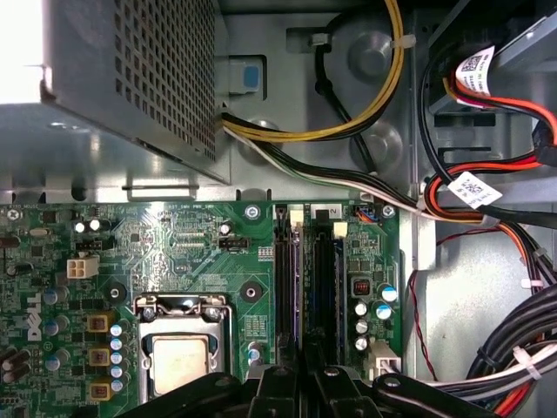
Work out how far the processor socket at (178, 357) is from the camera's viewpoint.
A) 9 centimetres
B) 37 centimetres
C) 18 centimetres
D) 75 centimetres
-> C
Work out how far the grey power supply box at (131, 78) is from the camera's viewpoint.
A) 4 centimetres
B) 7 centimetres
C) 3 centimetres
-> B
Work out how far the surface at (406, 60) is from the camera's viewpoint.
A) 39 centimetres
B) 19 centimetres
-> B
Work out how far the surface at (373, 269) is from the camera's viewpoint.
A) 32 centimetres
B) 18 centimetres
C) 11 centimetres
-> B
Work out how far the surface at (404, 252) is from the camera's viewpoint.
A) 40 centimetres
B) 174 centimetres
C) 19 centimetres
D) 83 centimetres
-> C
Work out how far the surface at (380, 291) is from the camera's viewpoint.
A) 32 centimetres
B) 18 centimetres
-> B
